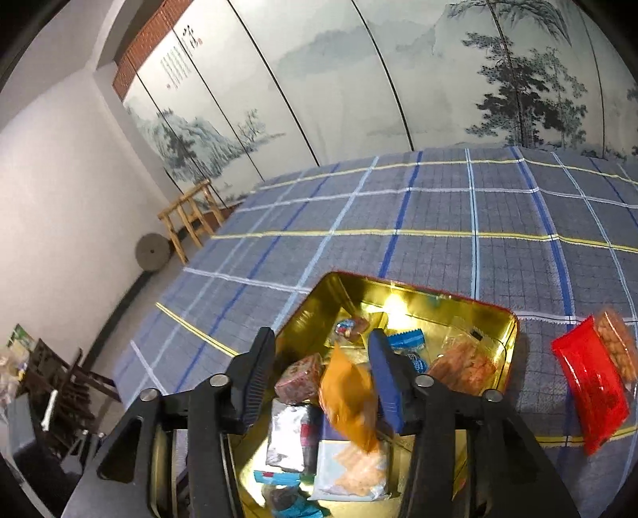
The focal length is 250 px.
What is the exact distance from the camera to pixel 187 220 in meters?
1.265

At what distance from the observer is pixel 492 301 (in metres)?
0.187

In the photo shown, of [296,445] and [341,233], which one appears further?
[341,233]

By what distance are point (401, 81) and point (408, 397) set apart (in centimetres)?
104.3

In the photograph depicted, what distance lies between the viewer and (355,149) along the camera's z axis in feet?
3.437

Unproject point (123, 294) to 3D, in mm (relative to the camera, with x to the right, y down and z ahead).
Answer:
(-2462, 307, 2336)

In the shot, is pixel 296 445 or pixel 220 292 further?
pixel 220 292

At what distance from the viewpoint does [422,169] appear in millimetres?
405

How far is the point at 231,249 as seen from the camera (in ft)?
1.581

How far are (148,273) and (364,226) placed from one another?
3.176 meters

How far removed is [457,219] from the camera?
0.916ft

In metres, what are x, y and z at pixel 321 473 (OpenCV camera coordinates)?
(0.001, 0.148, 0.132)

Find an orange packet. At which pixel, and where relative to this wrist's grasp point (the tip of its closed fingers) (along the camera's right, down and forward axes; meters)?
(351,398), offset (0.018, 0.043, 0.007)

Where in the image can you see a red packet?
(589,382)

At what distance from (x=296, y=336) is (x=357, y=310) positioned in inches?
2.53

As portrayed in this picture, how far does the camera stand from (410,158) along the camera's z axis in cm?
45.3

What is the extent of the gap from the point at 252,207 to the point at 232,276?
10.62 inches

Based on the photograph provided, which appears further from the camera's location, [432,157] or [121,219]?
[121,219]

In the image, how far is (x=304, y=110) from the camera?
98.7cm
